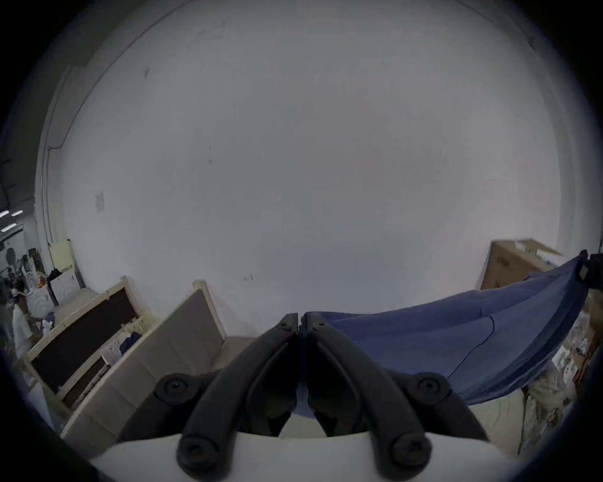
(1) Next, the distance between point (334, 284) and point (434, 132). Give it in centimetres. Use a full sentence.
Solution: Between point (334, 284) and point (434, 132), the distance is 76.1 centimetres.
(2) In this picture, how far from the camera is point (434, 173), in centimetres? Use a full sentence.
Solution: Seen from the camera, point (434, 173) lies at a depth of 54.2 centimetres.
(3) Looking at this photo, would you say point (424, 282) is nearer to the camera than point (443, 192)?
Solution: No
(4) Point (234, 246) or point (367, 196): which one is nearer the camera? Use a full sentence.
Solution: Of point (234, 246) and point (367, 196), nearest the camera position is point (367, 196).
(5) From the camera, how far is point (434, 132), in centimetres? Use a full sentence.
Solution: From the look of it, point (434, 132) is 48.9 centimetres from the camera.
